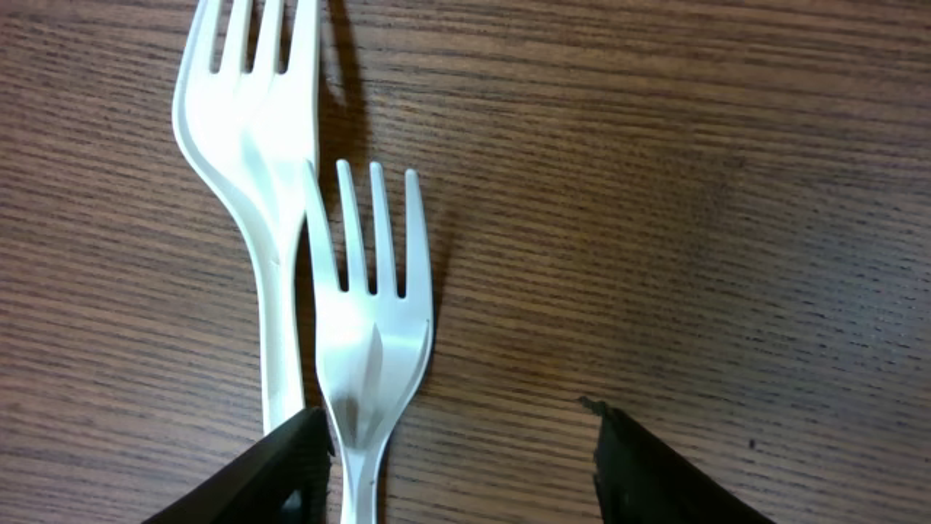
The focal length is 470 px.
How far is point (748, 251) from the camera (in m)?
0.103
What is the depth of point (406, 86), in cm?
10.1
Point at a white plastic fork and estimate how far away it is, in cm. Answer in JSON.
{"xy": [373, 325], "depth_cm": 10.6}
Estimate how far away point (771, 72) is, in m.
0.097
